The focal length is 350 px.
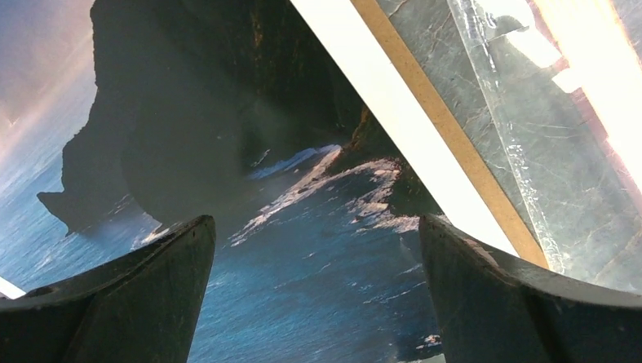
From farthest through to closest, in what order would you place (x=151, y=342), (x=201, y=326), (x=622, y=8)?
(x=201, y=326), (x=622, y=8), (x=151, y=342)

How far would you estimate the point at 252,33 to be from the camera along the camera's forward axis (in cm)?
13.1

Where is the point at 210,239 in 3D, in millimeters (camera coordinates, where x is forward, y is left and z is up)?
(141, 44, -23)

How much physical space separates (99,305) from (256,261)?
5.14 inches

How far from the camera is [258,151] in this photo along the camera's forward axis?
0.158 m

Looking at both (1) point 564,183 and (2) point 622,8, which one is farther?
(1) point 564,183

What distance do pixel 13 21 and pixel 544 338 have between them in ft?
0.670

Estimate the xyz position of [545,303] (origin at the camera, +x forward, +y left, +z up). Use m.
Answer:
(0.067, -0.043, -0.023)

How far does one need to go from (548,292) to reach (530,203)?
0.102 m

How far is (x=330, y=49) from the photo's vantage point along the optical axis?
0.130m

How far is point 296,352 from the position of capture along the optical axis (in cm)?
24.3

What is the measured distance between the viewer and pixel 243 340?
0.798 feet

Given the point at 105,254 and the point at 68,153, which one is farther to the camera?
the point at 105,254

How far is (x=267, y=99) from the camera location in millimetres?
144

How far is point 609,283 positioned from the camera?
0.581ft

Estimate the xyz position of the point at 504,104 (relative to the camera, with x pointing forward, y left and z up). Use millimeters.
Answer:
(135, -71, 30)

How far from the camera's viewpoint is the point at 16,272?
238 millimetres

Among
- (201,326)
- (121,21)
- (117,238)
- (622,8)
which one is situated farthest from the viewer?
(201,326)

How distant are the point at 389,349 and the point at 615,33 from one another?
0.200 m

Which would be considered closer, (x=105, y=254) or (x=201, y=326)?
(x=105, y=254)

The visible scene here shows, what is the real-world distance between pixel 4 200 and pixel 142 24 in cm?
14.6

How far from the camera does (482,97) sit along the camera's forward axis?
13.5 cm

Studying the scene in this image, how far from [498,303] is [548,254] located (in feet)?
0.365
